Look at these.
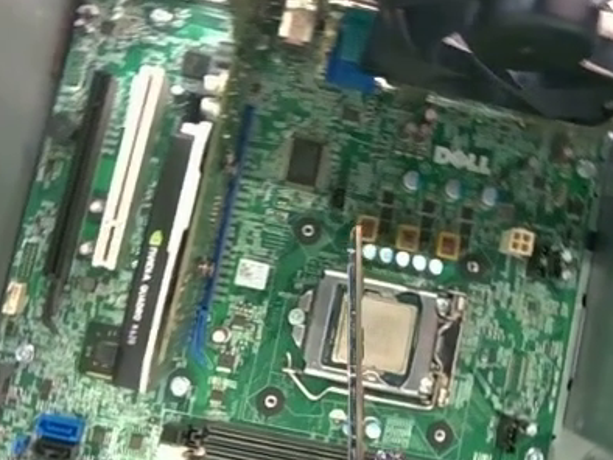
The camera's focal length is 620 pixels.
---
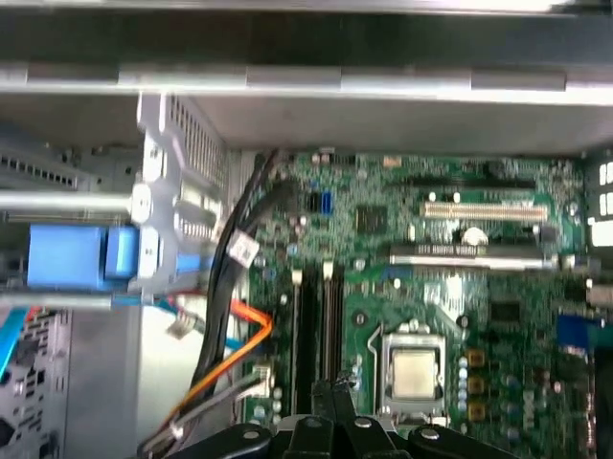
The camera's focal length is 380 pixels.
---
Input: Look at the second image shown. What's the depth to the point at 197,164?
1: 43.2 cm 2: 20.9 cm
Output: 2
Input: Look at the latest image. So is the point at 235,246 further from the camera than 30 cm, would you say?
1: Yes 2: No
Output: 2
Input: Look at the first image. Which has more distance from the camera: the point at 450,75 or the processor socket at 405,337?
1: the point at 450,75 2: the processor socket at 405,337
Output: 2
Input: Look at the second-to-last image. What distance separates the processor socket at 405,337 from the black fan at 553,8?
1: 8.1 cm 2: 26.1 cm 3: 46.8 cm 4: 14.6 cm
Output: 4
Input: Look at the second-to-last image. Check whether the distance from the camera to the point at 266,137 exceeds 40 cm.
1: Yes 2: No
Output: 2
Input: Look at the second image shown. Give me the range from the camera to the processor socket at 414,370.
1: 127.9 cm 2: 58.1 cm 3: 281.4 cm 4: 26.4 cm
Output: 4
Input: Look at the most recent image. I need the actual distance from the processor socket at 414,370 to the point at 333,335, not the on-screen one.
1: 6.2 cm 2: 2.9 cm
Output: 1
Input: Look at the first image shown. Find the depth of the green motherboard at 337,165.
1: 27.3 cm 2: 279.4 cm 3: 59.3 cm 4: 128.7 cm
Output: 1
